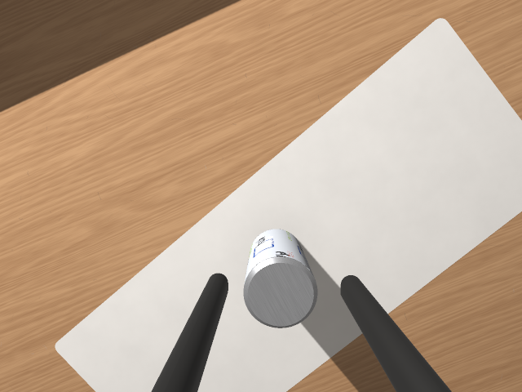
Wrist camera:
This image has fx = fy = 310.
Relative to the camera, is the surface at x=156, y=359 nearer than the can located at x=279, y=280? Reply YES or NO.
NO

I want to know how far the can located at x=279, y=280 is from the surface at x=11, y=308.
roughly 37.7 cm

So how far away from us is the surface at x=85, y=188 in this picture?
roughly 38.5 cm

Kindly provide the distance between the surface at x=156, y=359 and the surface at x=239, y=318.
roughly 12.6 cm

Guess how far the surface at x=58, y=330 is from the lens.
roughly 40.6 cm

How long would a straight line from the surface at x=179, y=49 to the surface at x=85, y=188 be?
roughly 20.6 cm

